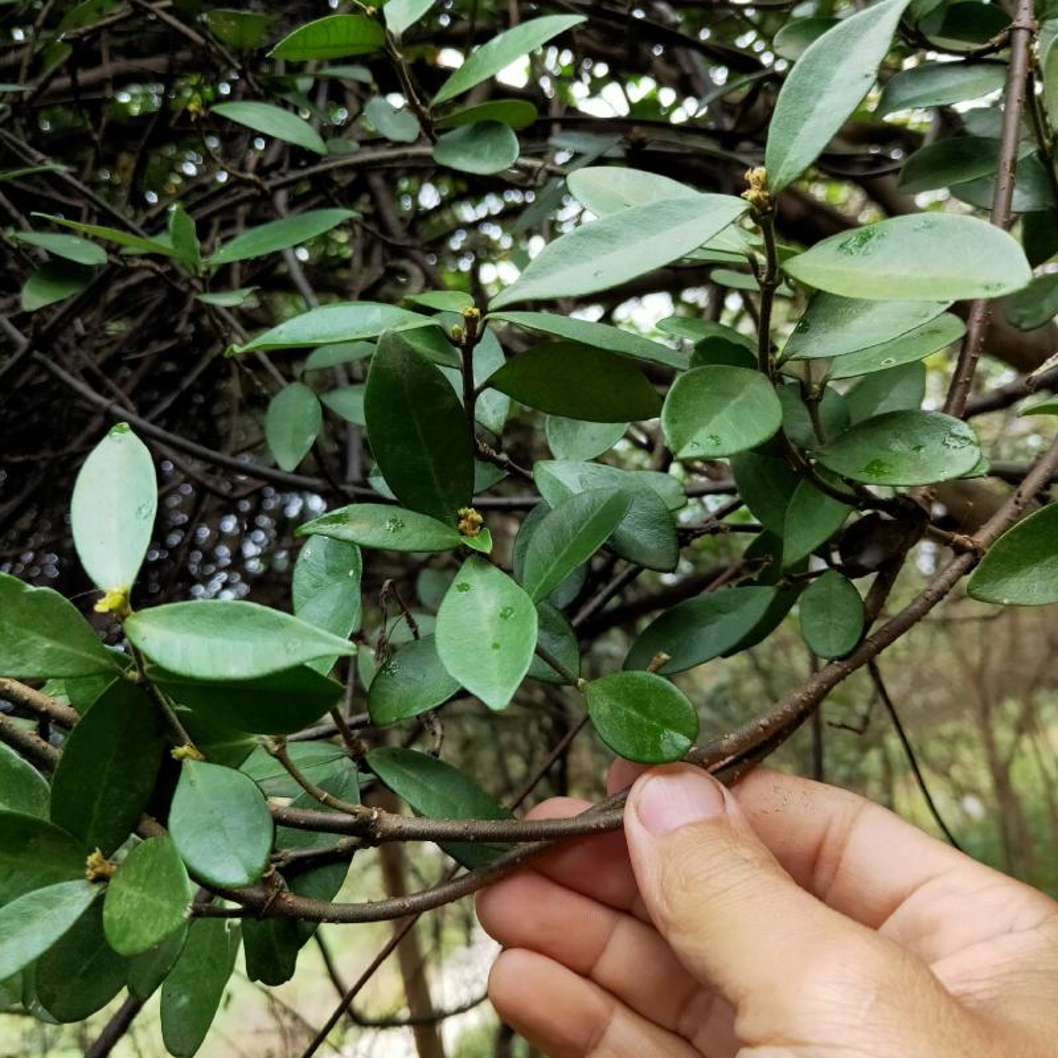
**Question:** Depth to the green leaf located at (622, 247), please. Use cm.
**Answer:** 23.3 cm

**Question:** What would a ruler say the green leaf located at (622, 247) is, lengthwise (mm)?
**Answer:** 48 mm

